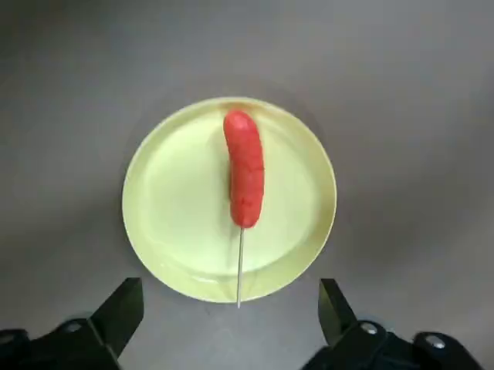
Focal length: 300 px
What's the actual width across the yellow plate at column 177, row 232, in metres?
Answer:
approximately 0.184 metres
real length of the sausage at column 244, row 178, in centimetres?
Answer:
approximately 9.7 centimetres
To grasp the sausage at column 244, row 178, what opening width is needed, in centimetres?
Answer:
approximately 2.7 centimetres
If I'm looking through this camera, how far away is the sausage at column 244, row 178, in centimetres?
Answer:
approximately 23.9 centimetres
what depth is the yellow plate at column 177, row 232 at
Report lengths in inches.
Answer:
approximately 10.7 inches
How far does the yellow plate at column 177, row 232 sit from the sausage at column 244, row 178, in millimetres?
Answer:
approximately 84 millimetres
